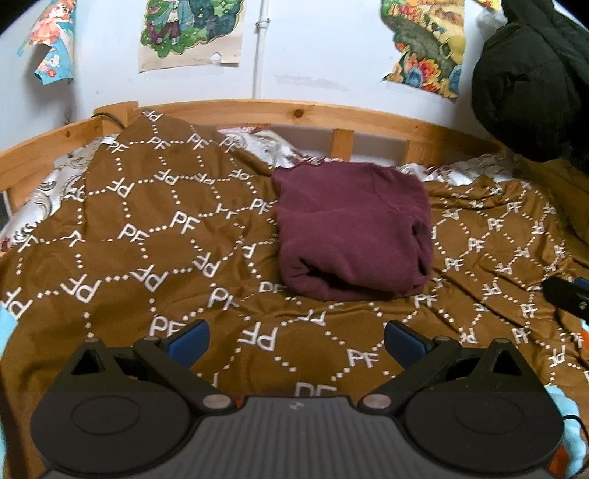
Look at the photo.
What distance separates pixel [387, 163] from the camera? Tell me briefly.
The camera depth at pixel [387, 163] is 633 mm.
What distance separates pixel [76, 327] from the camera? Tell me briefly.
The camera depth at pixel [76, 327] is 170 mm.
What distance separates pixel [231, 432] from the camera? Tell me briefly.
The camera depth at pixel [231, 432] is 49 mm.
What distance separates pixel [387, 249] from the camera? Tell me briefly.
The camera depth at pixel [387, 249] is 289 mm.
What distance separates pixel [367, 344] from the camera? Tell me briefly.
The camera depth at pixel [367, 344] is 265 mm.
What distance separates pixel [341, 204] from the camera? Tell me briefly.
The camera depth at pixel [341, 204] is 405 mm.
